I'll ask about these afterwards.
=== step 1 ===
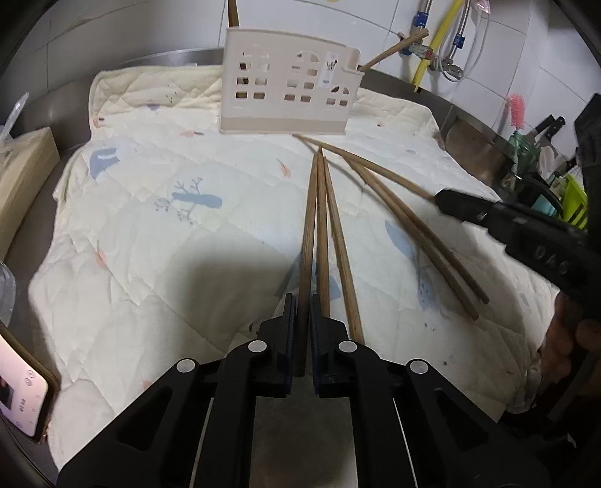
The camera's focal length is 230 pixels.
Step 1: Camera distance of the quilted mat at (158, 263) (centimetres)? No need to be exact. about 13 centimeters
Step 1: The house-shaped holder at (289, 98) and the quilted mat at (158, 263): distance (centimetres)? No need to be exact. about 25 centimeters
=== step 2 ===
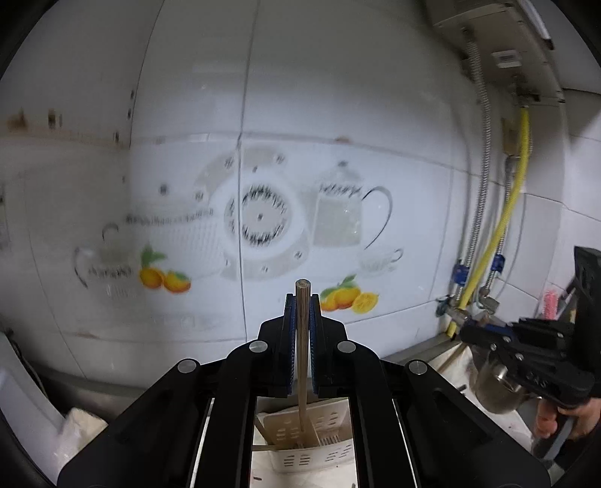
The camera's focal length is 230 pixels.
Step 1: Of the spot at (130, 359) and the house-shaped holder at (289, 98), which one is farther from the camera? the house-shaped holder at (289, 98)
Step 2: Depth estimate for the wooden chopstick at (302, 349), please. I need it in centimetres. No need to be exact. about 11 centimeters
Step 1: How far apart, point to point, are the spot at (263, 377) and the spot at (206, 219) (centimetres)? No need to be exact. about 13 centimeters
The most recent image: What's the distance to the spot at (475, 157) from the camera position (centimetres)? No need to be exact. about 33 centimeters
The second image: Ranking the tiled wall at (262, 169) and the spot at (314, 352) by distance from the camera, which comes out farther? the tiled wall at (262, 169)
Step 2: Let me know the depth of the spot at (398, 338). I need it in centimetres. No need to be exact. about 39 centimeters
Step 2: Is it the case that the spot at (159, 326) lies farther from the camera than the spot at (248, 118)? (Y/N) Y
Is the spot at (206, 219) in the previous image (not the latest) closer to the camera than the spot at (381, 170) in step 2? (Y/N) Y
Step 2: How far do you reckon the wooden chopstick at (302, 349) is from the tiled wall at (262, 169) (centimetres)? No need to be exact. about 18 centimeters
